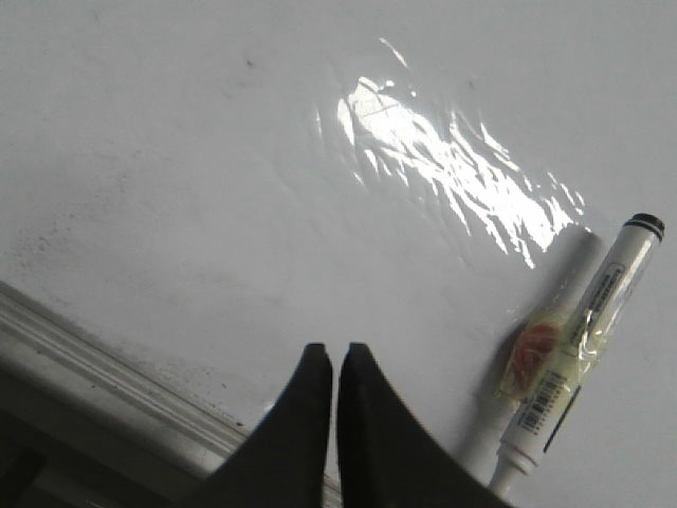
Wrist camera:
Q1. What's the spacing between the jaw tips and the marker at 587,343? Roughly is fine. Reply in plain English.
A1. Measured from the fingertips, the marker at 587,343 is 0.12 m away.

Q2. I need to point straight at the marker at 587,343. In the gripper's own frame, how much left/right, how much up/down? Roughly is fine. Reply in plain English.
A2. To center the marker at 587,343 on the tool axis, the gripper moves 0.09 m to the right and 0.03 m down.

